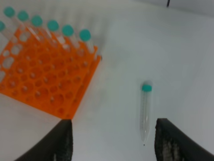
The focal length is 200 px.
1. Quick one: fingertip distance to the rack @ (44, 84)? I need it in millimeters. Just the number.
317
2. Before grasping the tube @ (145, 112), does the gripper need to go left? Return a boolean.
false
3. what depth is the tube @ (145, 112) at
I need it in millimeters. Just the number.
410
